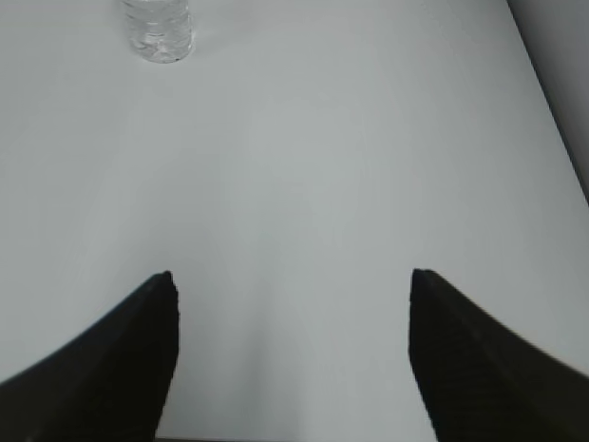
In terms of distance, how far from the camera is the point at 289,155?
39.8cm

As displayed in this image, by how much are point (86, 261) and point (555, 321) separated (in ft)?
1.109

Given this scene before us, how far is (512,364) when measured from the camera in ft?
0.252

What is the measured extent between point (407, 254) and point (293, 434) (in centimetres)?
15.7

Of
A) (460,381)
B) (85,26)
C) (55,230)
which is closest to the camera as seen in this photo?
(460,381)

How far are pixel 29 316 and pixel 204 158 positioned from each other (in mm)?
168

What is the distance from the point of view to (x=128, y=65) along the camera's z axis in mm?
427

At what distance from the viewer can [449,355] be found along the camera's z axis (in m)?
0.094

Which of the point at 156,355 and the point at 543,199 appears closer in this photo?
the point at 156,355

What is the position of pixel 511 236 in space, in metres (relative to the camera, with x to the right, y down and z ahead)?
(0.180, 0.012, 0.389)

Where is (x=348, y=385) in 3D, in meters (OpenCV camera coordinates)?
(0.034, 0.104, 0.301)

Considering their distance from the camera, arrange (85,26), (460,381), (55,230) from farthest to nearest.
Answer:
(85,26) > (55,230) > (460,381)

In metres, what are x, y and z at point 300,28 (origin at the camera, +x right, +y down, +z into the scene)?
(0.007, -0.207, 0.496)

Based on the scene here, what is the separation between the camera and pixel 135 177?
1.187ft

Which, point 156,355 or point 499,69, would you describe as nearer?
point 156,355

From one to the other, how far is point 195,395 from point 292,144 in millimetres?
217

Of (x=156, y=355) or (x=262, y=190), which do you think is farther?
(x=262, y=190)

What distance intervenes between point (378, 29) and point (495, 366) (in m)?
0.503

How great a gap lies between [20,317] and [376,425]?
227mm

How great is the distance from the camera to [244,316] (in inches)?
12.35

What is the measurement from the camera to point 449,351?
0.094m

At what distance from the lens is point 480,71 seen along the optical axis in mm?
503

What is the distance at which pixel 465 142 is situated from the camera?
1.449 ft
